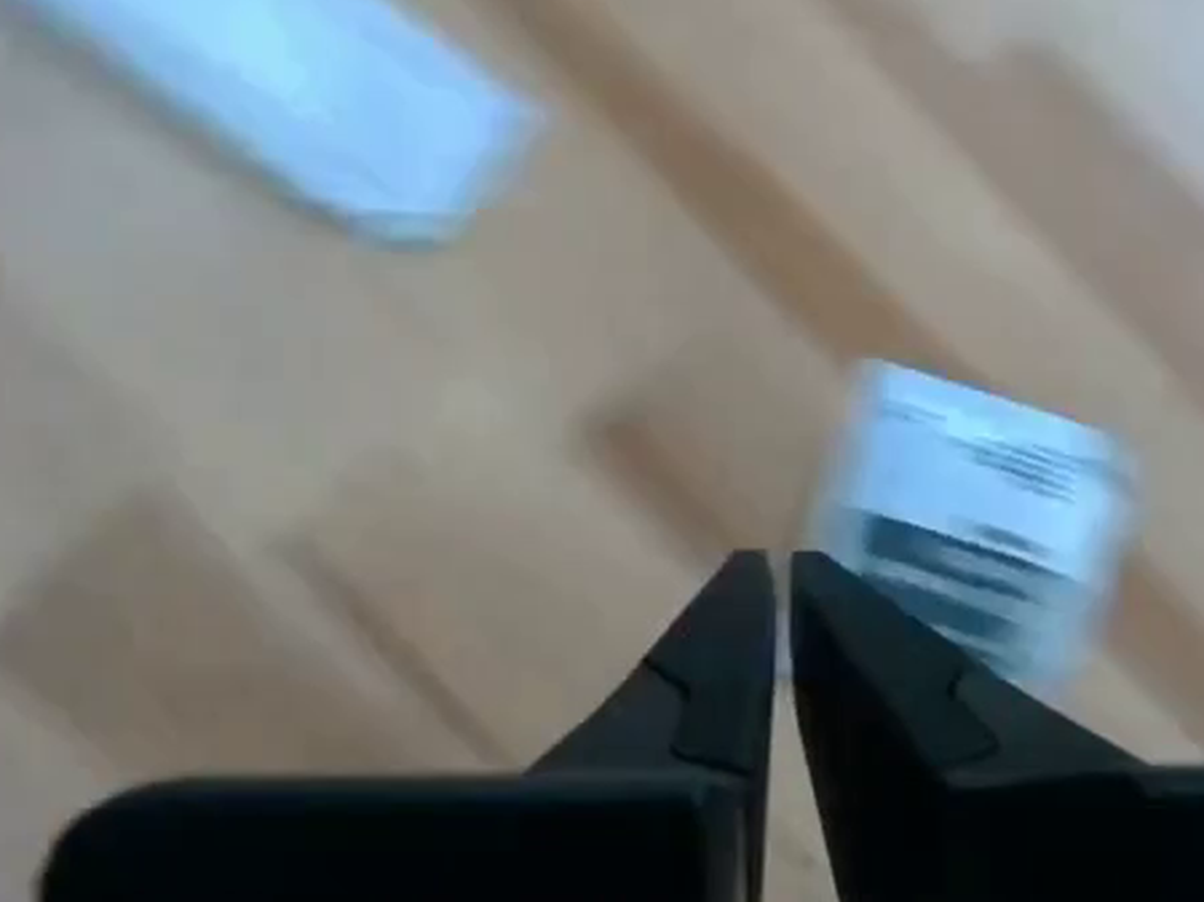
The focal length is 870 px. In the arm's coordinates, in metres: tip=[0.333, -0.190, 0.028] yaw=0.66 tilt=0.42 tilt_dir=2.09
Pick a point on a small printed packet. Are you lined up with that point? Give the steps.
Small printed packet: at (972, 517)
Spot straight below the gripper: (755, 553)
Gap right in the image: about 0.040 m
Gap up in the image: about 0.006 m
Image right, in the arm's axes = (cos(yaw), sin(yaw)) = (cos(0.66), sin(0.66)) = (0.790, 0.613)
Image up, in the arm's axes = (-sin(yaw), cos(yaw)) = (-0.613, 0.790)
Move = gap right * image right + gap up * image up = 0.040 * (0.790, 0.613) + 0.006 * (-0.613, 0.790) = (0.028, 0.029) m
Goal = tip + move = (0.333, -0.190) + (0.028, 0.029) = (0.361, -0.161) m
Distance to move = sqrt(0.028^2 + 0.029^2) = 0.040 m
Lined up (within 0.02 m)? 0.040 >= 0.02, so no
